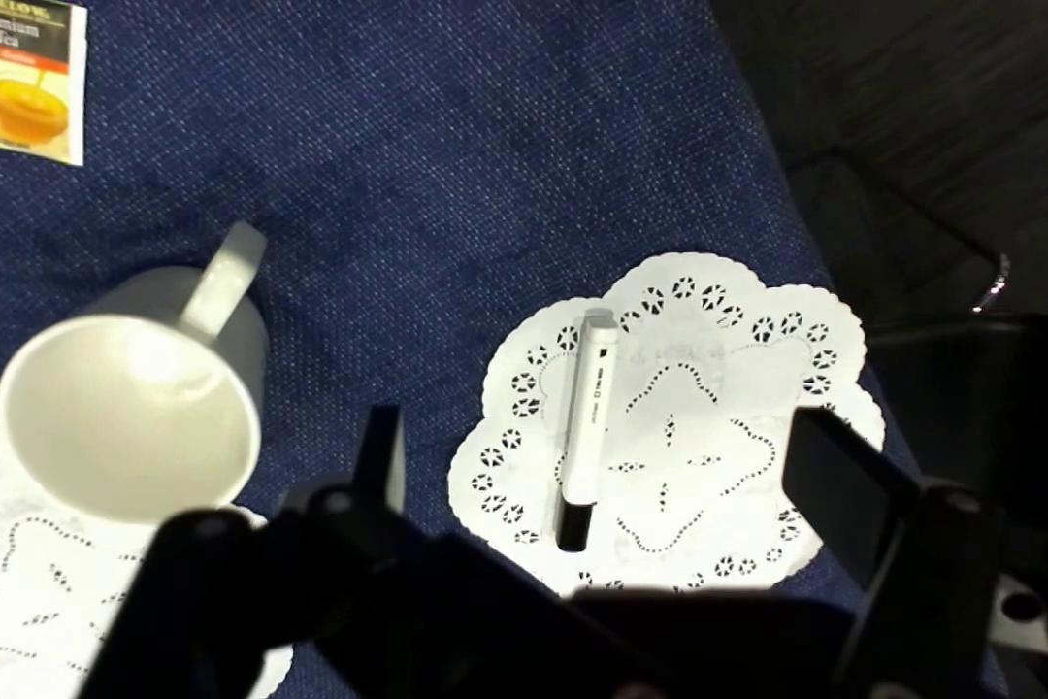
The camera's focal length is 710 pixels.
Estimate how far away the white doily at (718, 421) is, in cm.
40.6
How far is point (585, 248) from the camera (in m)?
0.346
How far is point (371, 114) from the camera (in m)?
0.310
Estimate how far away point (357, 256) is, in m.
0.336
